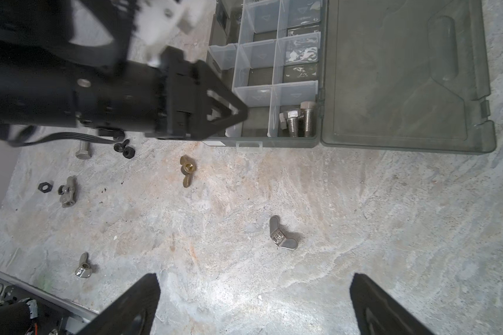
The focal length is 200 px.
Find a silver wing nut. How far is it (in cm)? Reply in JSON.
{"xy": [282, 237], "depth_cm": 28.5}
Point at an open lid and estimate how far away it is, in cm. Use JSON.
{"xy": [408, 74], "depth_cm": 28.9}
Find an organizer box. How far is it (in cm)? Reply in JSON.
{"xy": [286, 142], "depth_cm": 29.0}
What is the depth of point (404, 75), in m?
0.29
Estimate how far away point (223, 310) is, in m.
0.30
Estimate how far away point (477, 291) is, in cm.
22.4
